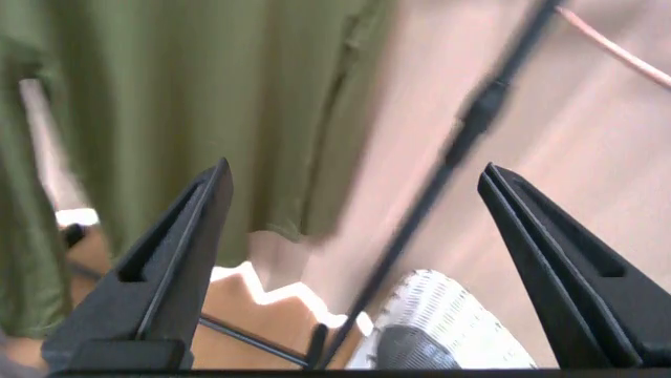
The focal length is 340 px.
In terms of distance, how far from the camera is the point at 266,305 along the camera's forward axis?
2.931 feet

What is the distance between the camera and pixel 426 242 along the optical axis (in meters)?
0.686
